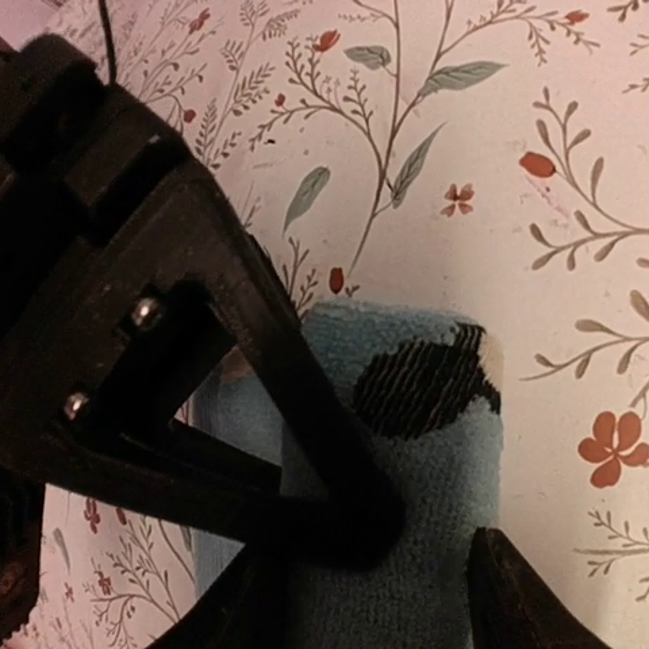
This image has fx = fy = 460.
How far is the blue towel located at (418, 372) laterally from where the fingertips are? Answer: I'd say 0.3 inches to the right.
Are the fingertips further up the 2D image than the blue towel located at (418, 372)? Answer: No.
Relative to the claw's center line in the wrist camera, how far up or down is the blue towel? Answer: 1.4 inches up in the tool frame.
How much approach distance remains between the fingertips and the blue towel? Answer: Looks like 0.8 inches.
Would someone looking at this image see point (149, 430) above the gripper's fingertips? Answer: Yes.
